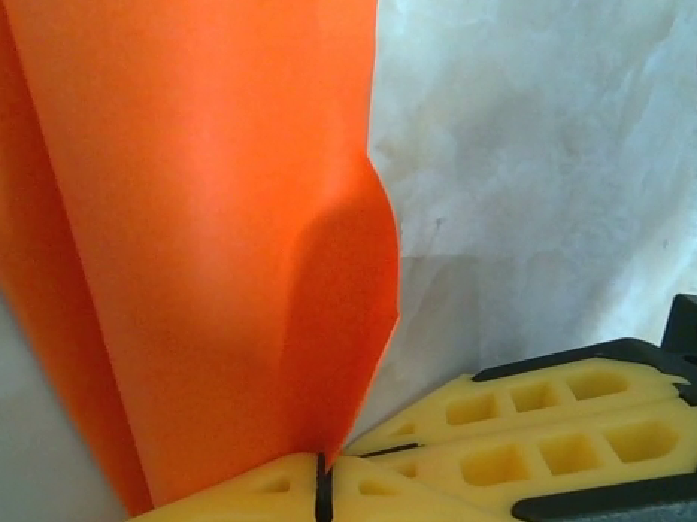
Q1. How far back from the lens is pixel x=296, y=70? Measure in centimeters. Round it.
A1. 9 cm.

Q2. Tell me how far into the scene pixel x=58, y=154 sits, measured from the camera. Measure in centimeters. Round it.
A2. 7 cm.

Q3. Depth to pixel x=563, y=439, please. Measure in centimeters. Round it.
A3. 10 cm.

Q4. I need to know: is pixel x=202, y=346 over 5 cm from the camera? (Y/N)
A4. Y.

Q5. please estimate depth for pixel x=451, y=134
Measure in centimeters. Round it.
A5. 12 cm.

